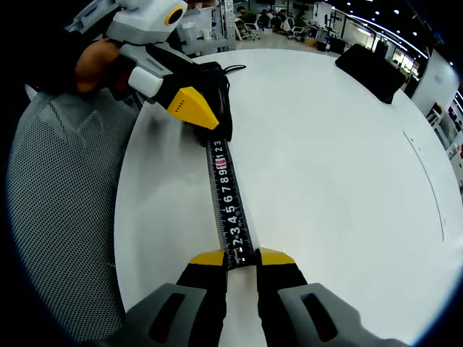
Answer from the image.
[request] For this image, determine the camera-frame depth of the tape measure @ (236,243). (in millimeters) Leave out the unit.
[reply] 113
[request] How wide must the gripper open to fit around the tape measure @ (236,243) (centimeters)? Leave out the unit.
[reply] 2.4
